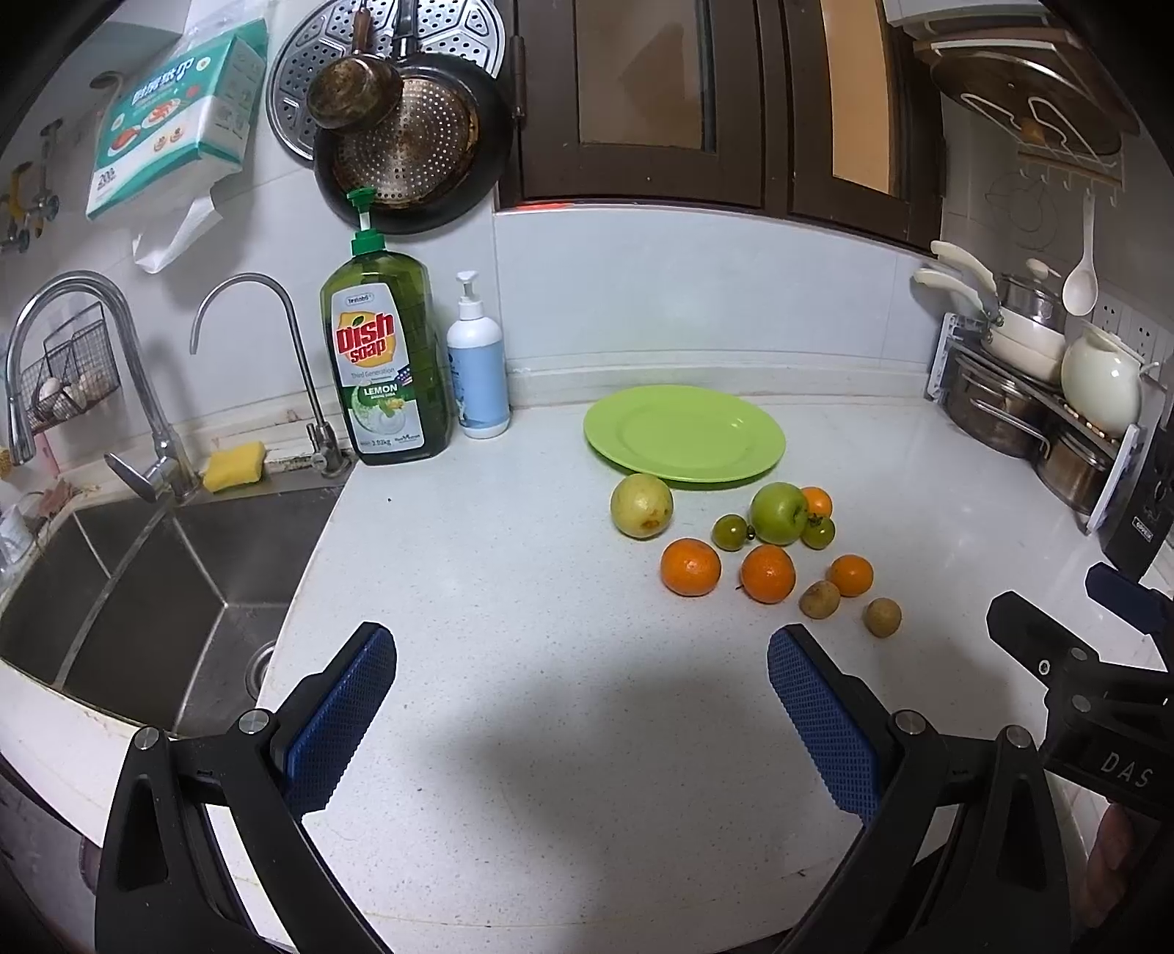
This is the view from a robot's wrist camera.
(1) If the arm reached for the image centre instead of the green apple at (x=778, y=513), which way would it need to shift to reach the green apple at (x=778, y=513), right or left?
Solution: right
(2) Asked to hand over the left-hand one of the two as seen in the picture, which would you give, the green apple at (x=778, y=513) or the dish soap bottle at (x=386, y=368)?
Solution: the dish soap bottle
